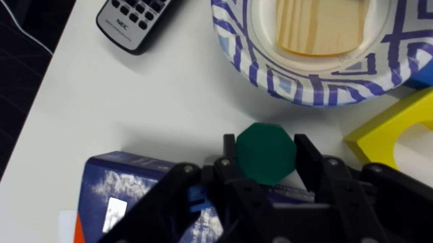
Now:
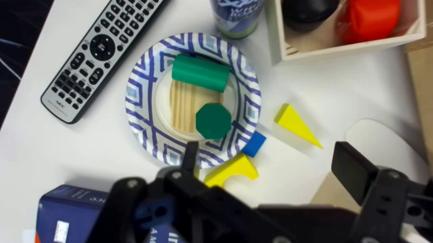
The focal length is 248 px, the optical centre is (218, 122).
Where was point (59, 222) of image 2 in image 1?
[111, 201]
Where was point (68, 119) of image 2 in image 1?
[132, 46]
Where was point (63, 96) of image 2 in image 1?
[126, 12]
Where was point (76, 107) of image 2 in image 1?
[144, 26]
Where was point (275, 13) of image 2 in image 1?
out of view
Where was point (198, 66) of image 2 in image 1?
out of view
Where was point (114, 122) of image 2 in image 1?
[194, 56]
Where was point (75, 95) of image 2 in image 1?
[143, 8]
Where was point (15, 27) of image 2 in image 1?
hidden
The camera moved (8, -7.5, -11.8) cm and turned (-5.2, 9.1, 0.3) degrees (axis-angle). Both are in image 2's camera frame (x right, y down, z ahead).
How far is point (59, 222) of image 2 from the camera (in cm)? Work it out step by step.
In image 1: (111, 201)
Lens distortion: small
With the camera's turn undone = (111, 201) rotated by (5.2, -9.1, -0.3) degrees = (64, 183)
Shift in y = 183 - 222 = -39 px
Pixels from centre = 183 - 122 = 61 px
Depth = (focal length · move down - pixels from centre · move ahead) / shift = (248 · (-7.5) - 61 · (-11.8)) / (-39) = (-1860 - (-719.8)) / (-39) = -1140.2 / (-39) = 29.2 cm
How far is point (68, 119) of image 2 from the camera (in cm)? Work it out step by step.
In image 1: (132, 46)
Lens distortion: small
With the camera's turn undone = (132, 46) rotated by (5.2, -9.1, -0.3) degrees = (80, 14)
Shift in y = 14 - 119 = -105 px
Pixels from centre = 14 - 122 = -108 px
Depth = (focal length · move down - pixels from centre · move ahead) / shift = (248 · (-7.5) - (-108) · (-11.8)) / (-105) = (-1860 - 1274.4) / (-105) = -3134.4 / (-105) = 29.9 cm
